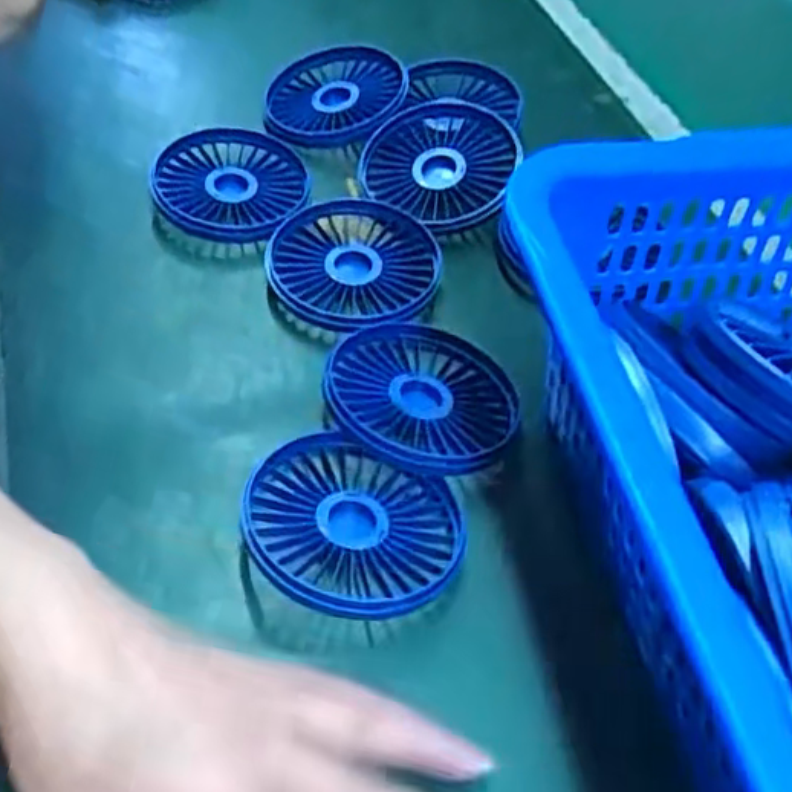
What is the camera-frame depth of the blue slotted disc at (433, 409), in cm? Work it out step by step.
Opposite edges: (323, 400), (518, 400)
Real size across the view ≈ 8.8 cm
Size in the image = 518 - 323 = 195 px
Focal length ≈ 870 px
Depth = focal length * real size / size in the image = 870 * 8.8 / 195 = 39.3 cm
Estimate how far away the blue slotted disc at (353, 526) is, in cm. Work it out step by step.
Opposite edges: (241, 529), (465, 529)
Real size across the view ≈ 9.0 cm
Size in the image = 465 - 241 = 224 px
Depth = focal length * real size / size in the image = 870 * 9.0 / 224 = 35.0 cm
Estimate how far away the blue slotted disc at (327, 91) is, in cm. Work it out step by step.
Opposite edges: (265, 97), (404, 97)
Real size across the view ≈ 8.5 cm
Size in the image = 404 - 265 = 139 px
Depth = focal length * real size / size in the image = 870 * 8.5 / 139 = 53.2 cm
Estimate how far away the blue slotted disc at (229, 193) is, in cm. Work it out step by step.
Opposite edges: (150, 186), (310, 186)
Real size across the view ≈ 8.9 cm
Size in the image = 310 - 150 = 160 px
Depth = focal length * real size / size in the image = 870 * 8.9 / 160 = 48.4 cm
